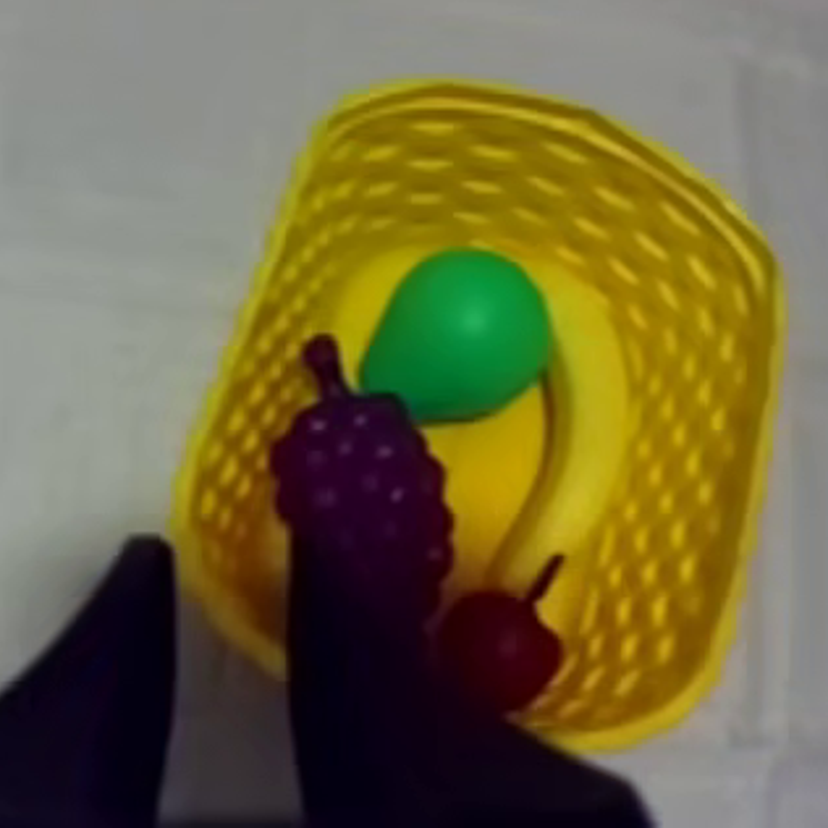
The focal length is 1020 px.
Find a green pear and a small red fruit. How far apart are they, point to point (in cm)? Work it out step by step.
Green pear: at (465, 331), depth ≈ 36.1 cm
Small red fruit: at (496, 635), depth ≈ 32.3 cm
Gap in the image plane ≈ 10.1 cm
Depth gap = 36.1 - 32.3 = 3.8 cm
Total distance = √(gap in the image plane² + depth gap²) = √(10.1² + 3.8²) = 10.8 cm
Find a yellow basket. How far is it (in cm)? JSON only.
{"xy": [677, 289], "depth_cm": 36.9}
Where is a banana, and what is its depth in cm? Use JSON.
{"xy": [580, 407], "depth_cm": 37.5}
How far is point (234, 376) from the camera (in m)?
0.306
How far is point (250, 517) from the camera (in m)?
0.303
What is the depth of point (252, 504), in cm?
30.8
